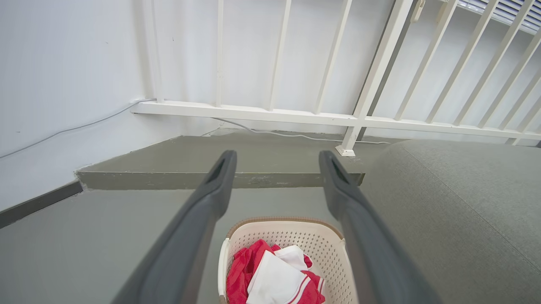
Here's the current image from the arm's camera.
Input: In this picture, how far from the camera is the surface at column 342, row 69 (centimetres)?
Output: 95 centimeters.
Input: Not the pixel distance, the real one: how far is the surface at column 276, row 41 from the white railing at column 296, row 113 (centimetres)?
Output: 33 centimeters.
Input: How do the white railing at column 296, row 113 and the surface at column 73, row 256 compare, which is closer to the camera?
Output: The surface at column 73, row 256.
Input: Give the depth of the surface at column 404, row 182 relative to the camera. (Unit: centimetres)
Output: 50 centimeters.
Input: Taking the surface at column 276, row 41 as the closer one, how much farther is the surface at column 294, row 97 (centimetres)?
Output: 15 centimeters.
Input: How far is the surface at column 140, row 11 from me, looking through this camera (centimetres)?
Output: 55 centimeters.
